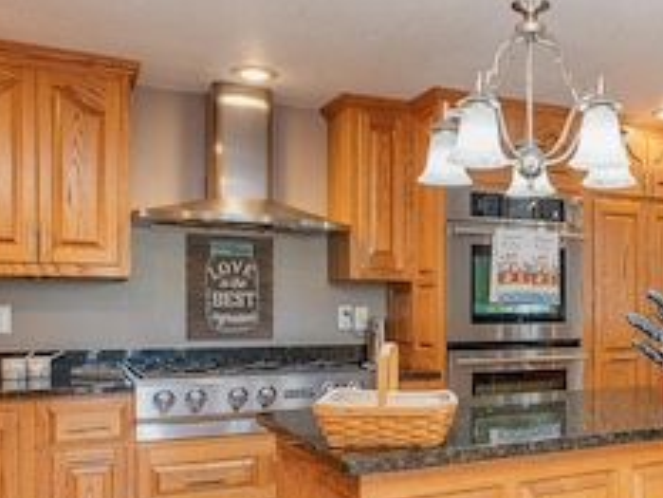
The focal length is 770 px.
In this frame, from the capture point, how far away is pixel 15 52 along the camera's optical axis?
345 centimetres

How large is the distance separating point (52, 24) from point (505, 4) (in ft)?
5.48

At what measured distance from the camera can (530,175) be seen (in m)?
2.08

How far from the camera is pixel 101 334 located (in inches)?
152

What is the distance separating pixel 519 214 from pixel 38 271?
2133mm

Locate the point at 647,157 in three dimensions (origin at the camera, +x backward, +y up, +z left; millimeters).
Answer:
(-4061, 507, -1757)

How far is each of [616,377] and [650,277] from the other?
581 millimetres

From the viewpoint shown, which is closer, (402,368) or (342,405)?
(342,405)

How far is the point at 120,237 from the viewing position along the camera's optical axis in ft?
11.6

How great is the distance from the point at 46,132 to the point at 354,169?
130cm

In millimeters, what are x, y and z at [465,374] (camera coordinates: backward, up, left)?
(-3635, -611, -662)

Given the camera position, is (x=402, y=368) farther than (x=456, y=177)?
Yes

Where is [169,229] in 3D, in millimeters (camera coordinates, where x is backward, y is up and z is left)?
(-3987, 74, 731)

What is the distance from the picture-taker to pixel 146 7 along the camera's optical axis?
2974 mm

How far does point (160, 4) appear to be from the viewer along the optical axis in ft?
9.65

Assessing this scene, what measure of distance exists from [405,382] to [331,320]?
0.76m

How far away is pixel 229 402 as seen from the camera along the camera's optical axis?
3.20 metres

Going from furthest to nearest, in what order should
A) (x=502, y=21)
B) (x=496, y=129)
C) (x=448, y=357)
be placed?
1. (x=448, y=357)
2. (x=502, y=21)
3. (x=496, y=129)

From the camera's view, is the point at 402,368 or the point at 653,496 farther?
the point at 402,368

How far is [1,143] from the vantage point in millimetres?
3426

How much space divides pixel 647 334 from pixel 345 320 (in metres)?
2.35

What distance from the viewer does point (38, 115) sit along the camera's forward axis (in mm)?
3483

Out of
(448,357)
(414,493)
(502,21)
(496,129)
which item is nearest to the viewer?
(414,493)
